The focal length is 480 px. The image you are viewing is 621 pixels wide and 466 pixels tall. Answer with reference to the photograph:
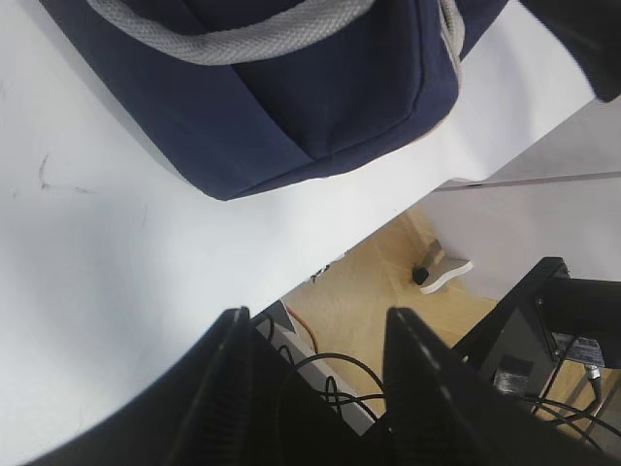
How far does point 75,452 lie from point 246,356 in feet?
0.16

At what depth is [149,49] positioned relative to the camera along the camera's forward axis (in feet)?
0.71

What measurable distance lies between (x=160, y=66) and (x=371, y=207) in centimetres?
24.1

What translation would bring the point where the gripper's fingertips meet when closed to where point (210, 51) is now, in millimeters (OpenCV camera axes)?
(-42, -97, 69)

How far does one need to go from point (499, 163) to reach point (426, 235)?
1.03 meters

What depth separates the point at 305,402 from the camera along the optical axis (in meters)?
0.74

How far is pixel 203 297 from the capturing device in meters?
0.33

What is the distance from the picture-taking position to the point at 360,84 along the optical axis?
0.623 ft

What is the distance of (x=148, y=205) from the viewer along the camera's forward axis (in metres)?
0.31

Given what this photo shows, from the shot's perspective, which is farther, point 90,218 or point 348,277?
point 348,277

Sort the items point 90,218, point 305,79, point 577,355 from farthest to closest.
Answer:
1. point 577,355
2. point 90,218
3. point 305,79

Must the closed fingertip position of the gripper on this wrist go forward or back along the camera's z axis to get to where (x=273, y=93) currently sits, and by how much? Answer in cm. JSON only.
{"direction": "forward", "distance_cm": 8.8}

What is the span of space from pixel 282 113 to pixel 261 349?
2.327 ft

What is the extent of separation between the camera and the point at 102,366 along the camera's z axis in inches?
11.39

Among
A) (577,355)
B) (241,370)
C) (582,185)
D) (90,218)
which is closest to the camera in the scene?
(241,370)

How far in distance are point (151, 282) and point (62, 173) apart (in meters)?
0.08

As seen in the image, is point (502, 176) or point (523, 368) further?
point (502, 176)

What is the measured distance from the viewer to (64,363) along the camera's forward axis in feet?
0.91

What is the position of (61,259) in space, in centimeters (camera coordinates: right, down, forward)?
(-14.4, 2.4, 27.7)

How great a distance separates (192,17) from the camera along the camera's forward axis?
0.625 ft

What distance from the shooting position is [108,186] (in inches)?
11.51

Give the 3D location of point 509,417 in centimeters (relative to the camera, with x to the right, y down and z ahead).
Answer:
(3.0, 3.0, 7.2)

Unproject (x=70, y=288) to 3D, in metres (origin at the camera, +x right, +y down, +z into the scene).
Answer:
(-0.140, 0.042, 0.280)

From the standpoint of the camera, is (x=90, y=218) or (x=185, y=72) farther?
(x=90, y=218)

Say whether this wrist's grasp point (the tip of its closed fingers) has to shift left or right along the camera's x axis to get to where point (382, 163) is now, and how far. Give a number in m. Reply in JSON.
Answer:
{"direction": "right", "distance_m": 0.062}

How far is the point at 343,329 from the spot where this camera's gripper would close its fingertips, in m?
1.27

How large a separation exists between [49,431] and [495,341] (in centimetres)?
44.2
